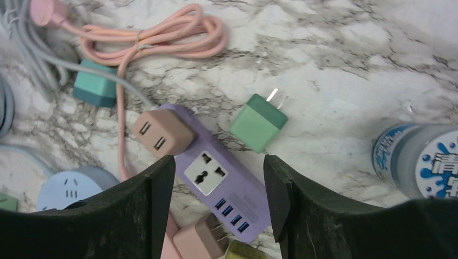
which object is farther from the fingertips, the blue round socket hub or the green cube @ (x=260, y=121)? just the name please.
The blue round socket hub.
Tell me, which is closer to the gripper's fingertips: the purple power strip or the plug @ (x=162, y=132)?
The plug.
